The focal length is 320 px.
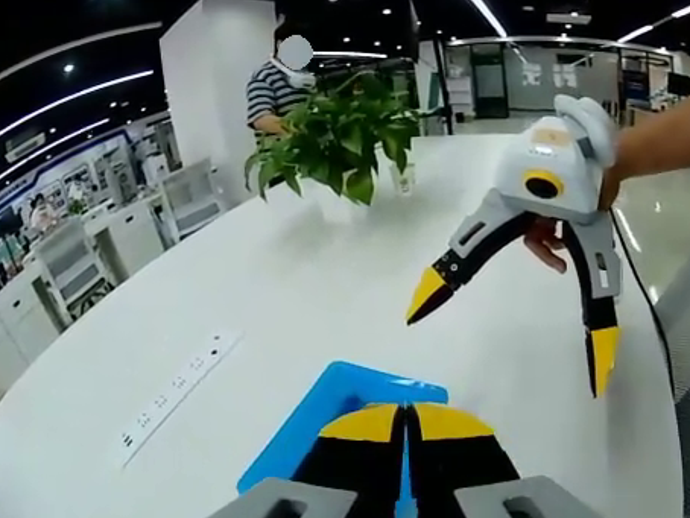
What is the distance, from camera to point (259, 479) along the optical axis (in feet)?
0.720

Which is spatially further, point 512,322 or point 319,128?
point 319,128

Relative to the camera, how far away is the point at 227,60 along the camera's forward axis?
2721mm

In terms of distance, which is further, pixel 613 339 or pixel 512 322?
pixel 512 322

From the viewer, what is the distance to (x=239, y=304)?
0.553m

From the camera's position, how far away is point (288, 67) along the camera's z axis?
1312mm

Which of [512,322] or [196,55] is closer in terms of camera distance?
[512,322]

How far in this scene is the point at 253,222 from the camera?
0.954 m

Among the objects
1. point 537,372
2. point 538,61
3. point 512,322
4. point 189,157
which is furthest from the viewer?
point 538,61

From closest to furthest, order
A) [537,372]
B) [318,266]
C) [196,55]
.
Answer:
1. [537,372]
2. [318,266]
3. [196,55]

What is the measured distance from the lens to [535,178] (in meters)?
0.169

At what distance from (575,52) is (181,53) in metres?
6.345

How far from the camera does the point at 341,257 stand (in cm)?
62.1

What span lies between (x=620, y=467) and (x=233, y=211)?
47.91 inches

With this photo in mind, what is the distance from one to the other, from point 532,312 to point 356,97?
56.6cm

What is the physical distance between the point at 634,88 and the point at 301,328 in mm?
6831

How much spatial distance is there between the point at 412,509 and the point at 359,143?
556 mm

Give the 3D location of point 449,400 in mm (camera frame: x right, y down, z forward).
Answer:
(101, 145, 292)

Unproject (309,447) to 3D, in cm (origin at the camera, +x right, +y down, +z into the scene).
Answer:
(-4.2, 18.0, 27.1)

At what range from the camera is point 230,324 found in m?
0.505

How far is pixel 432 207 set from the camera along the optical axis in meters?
0.748

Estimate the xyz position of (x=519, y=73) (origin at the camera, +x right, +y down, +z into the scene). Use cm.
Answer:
(313.6, -359.1, 470.0)

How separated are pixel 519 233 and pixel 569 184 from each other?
77mm
